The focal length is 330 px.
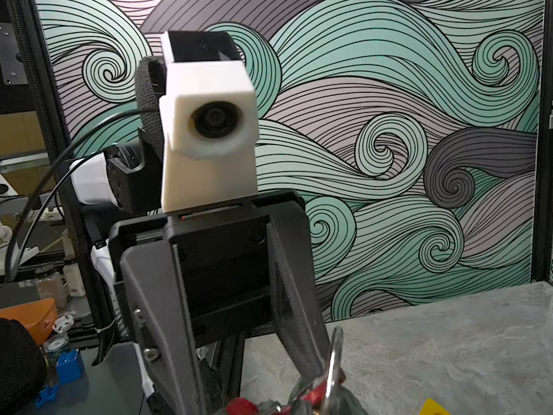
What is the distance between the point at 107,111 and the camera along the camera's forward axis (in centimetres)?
64.7

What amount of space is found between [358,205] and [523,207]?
0.420 m

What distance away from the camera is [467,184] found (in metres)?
0.728

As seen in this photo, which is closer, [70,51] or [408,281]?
[70,51]

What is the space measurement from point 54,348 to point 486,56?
39.93 inches

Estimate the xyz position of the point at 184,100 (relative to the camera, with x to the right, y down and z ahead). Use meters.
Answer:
(-0.032, -0.036, 0.120)

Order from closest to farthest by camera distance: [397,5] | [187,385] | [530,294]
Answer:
[187,385]
[397,5]
[530,294]

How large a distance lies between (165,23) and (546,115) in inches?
32.61

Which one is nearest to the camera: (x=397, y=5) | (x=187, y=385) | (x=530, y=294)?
(x=187, y=385)

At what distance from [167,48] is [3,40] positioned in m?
0.801

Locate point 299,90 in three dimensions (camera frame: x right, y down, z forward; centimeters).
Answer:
(5.0, -22.2, 64.9)

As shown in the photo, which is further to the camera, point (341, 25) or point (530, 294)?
point (530, 294)

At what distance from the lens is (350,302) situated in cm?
81.3

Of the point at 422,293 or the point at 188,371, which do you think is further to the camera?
the point at 422,293

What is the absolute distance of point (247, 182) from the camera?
178 mm

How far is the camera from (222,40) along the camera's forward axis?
5.28 inches

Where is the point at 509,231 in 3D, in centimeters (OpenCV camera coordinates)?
(58.1, 5.6, 76.9)

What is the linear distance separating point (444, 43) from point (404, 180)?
28.6 centimetres

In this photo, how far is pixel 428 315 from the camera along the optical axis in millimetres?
726

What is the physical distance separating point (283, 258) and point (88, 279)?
638 mm

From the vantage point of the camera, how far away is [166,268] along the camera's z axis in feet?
0.488

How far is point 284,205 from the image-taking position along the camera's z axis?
6.98 inches

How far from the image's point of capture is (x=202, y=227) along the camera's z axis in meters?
0.164
